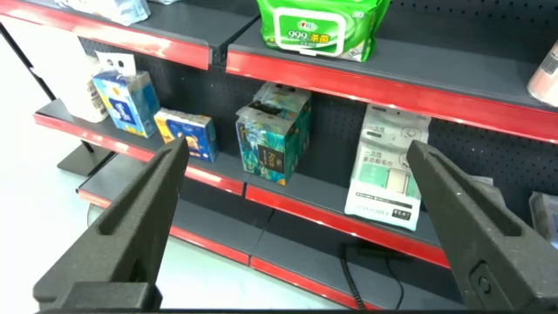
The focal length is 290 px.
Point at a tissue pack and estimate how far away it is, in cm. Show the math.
Location: (179, 125)
Edge pixels: (160, 130), (216, 140)
Span in pixels = sqrt((216 - 160)^2 + (140 - 130)^2) = 57 px
Actual span ≈ 18.6 cm
Depth = focal length * actual span / span in pixels = 290 * 18.6 / 57 = 94.6 cm
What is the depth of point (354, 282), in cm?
101.7
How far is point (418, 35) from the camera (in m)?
0.545
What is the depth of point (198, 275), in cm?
131.2
